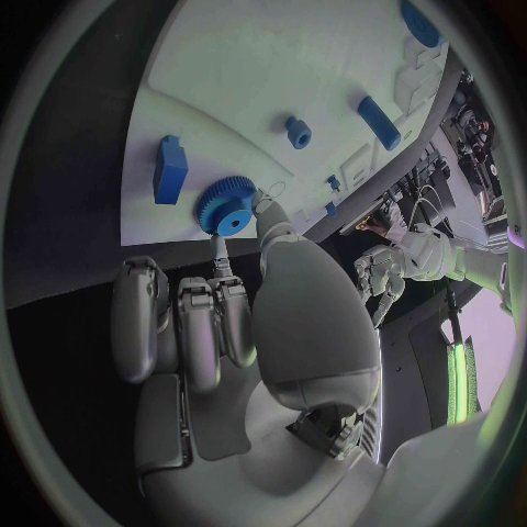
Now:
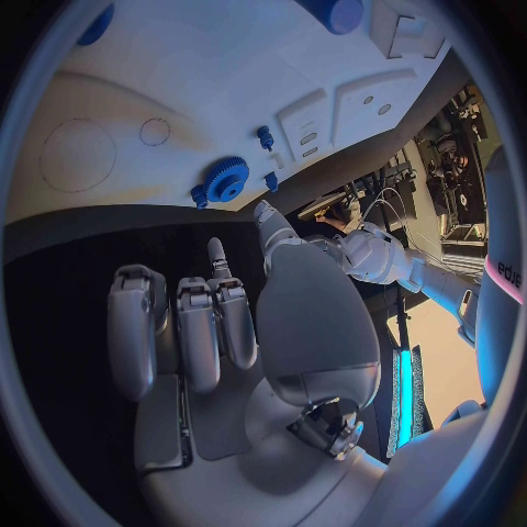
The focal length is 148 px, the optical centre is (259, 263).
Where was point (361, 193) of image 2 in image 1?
[398, 196]
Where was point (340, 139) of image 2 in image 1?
[379, 165]
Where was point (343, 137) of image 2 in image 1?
[380, 163]
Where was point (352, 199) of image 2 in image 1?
[391, 203]
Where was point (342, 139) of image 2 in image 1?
[380, 165]
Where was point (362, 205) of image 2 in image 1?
[403, 208]
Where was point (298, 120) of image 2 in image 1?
[353, 166]
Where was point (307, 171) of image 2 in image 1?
[354, 193]
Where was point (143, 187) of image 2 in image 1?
[250, 225]
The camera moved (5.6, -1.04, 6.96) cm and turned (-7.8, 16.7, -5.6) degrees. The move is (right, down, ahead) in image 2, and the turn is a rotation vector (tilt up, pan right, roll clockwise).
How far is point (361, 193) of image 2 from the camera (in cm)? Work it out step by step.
In image 1: (398, 196)
Lens distortion: too large to triangulate
Estimated depth ~ 115.0 cm
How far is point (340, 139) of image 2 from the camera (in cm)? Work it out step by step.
In image 1: (379, 165)
Lens distortion: too large to triangulate
Estimated depth ~ 18.3 cm
